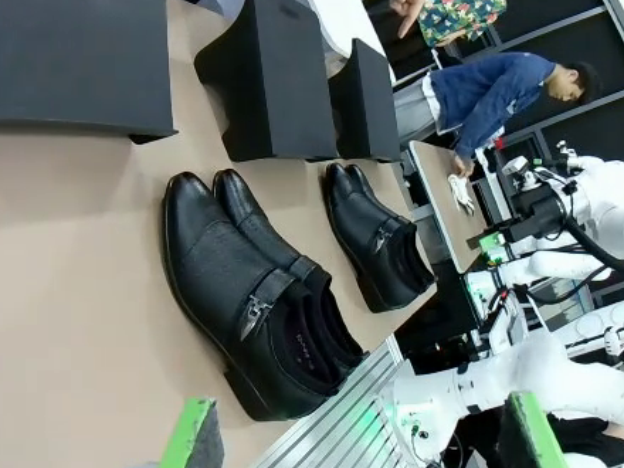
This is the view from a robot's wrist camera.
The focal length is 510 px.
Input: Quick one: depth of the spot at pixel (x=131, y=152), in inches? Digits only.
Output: 19.8
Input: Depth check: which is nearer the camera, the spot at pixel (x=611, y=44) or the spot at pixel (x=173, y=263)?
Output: spot at pixel (x=173, y=263)
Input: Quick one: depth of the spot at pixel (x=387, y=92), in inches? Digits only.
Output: 44.7
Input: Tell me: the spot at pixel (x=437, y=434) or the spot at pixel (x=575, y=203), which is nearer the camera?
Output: spot at pixel (x=575, y=203)
